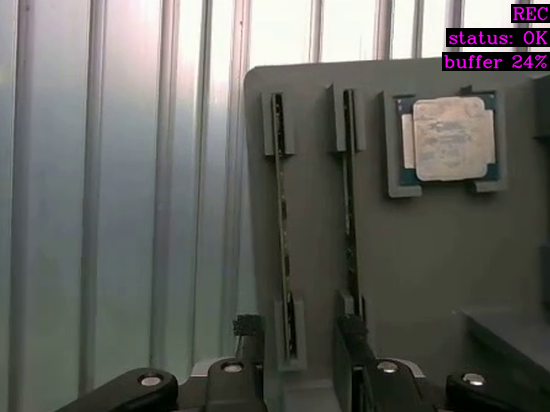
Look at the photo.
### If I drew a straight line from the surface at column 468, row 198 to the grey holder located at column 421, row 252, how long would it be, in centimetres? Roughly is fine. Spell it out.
Four centimetres.

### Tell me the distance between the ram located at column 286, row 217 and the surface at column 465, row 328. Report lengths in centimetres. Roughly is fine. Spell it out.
Twelve centimetres.

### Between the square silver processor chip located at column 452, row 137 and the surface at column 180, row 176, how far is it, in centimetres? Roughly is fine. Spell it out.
Fifteen centimetres.

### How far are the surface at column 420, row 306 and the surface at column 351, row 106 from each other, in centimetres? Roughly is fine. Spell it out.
Twelve centimetres.

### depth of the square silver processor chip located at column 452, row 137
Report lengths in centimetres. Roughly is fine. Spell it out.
Twenty-five centimetres.

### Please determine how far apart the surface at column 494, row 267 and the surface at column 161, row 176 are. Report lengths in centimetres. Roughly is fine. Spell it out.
Nineteen centimetres.

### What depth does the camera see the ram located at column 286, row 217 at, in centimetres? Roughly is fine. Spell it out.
Twenty-seven centimetres.

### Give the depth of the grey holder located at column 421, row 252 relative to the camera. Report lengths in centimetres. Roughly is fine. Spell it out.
Twenty-seven centimetres.

